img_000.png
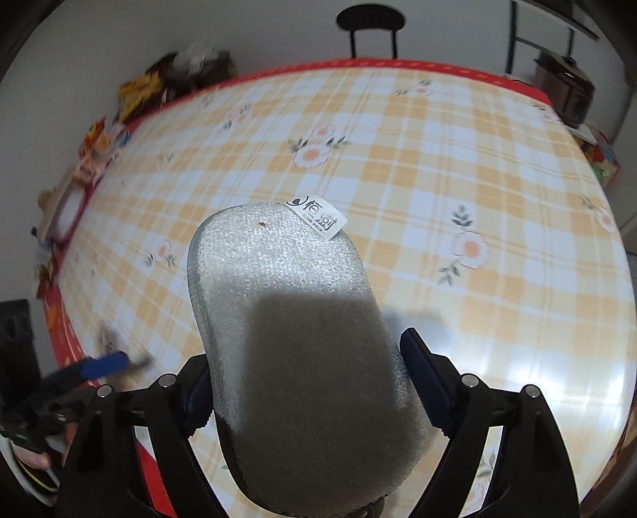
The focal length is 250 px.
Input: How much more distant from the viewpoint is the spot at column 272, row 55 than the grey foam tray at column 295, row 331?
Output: about 79.7 centimeters
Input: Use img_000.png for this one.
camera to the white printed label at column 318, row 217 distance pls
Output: about 13.0 centimeters
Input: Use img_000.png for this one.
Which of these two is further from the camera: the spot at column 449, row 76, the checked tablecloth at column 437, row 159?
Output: the spot at column 449, row 76
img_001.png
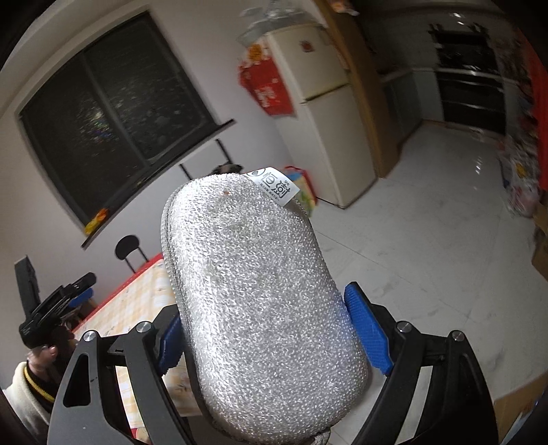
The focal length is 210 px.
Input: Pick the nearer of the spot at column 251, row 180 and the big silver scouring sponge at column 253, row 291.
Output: the big silver scouring sponge at column 253, row 291
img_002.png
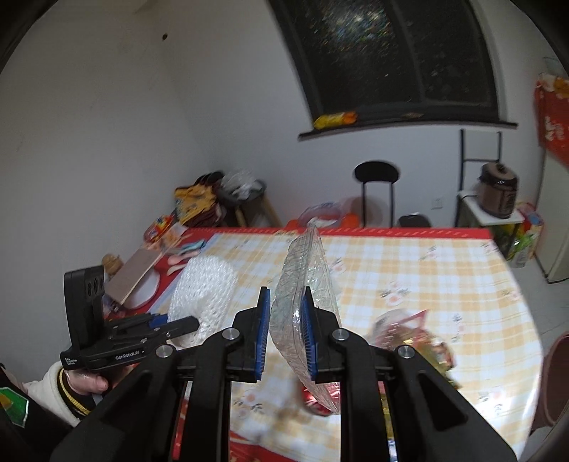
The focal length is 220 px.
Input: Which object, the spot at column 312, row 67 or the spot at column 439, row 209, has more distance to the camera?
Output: the spot at column 439, row 209
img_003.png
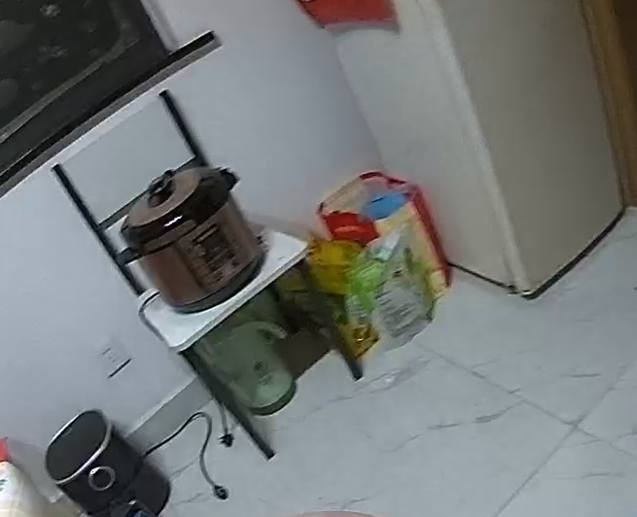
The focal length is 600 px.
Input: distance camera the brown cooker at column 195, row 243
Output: about 124.9 centimeters
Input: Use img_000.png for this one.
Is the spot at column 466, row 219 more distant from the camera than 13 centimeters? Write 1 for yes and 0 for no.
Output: 1
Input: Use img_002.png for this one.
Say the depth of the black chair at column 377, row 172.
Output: about 99.5 centimeters
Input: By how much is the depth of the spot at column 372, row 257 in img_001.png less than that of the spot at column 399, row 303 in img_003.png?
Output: 43.1 centimeters
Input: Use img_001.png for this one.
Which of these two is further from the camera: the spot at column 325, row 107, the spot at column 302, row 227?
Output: the spot at column 325, row 107
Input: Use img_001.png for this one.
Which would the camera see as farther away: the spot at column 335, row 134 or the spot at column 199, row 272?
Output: the spot at column 335, row 134
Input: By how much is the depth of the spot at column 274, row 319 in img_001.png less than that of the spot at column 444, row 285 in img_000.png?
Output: 7.3 centimeters
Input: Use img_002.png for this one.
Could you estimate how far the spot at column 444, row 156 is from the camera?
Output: about 103.1 centimeters
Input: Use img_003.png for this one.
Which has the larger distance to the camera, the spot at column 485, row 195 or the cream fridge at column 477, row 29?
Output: the spot at column 485, row 195
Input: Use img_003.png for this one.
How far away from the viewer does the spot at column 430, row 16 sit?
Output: about 116.4 centimeters
